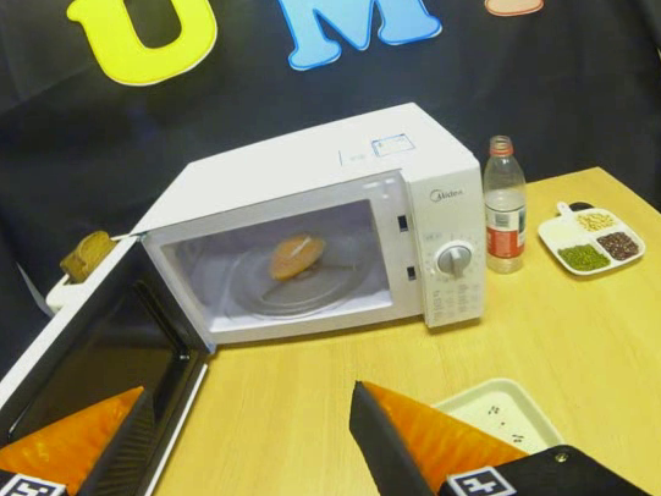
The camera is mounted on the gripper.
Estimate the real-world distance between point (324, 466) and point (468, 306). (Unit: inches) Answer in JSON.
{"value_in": 10.8}
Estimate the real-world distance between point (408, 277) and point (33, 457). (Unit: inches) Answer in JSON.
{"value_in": 17.9}
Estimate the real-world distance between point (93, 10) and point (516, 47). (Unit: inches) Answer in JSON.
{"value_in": 35.8}
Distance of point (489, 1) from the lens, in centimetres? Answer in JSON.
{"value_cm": 62.7}
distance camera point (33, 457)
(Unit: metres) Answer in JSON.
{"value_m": 0.072}
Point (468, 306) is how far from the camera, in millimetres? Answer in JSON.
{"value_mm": 475}
